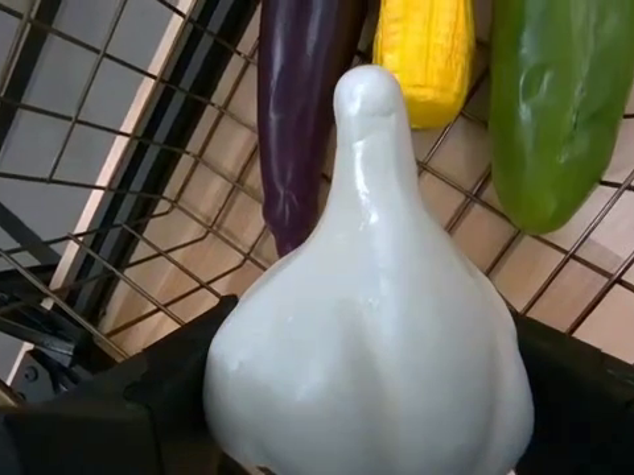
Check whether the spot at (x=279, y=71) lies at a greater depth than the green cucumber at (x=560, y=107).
yep
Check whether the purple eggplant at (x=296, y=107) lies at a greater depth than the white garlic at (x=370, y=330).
yep
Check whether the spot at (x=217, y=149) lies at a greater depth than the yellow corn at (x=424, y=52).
yep
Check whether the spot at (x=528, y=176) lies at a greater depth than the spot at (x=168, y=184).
nope
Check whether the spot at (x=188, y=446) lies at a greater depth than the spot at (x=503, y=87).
nope
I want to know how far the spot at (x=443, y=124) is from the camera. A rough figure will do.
7 inches
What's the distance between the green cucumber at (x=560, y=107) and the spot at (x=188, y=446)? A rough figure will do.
6 inches
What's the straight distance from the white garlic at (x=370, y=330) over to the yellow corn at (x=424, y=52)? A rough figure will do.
5 inches
